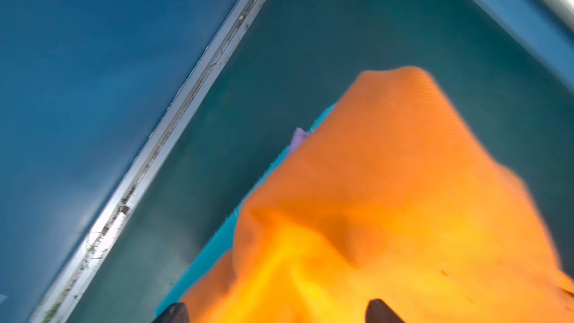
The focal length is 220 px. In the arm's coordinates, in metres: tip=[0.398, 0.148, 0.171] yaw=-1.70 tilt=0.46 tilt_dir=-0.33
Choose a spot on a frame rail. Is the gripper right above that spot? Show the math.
Frame rail: at (156, 155)
Where the gripper would land: (265, 209)
Error right in the image: about -0.122 m
Error up in the image: about 0.060 m
Image right, in the arm's axes = (cos(yaw), sin(yaw)) = (cos(-1.70), sin(-1.70)) = (-0.129, -0.992)
Image up, in the arm's axes = (-sin(yaw), cos(yaw)) = (0.992, -0.129)
Move = error right * image right + error up * image up = -0.122 * (-0.129, -0.992) + 0.060 * (0.992, -0.129) = (0.075, 0.113) m
New position = tip + move = (0.398, 0.148) + (0.075, 0.113) = (0.473, 0.261) m
Length of the move = sqrt(0.075^2 + 0.113^2) = 0.136 m
Lined up (within 0.02 m)? 0.136 >= 0.02, so no
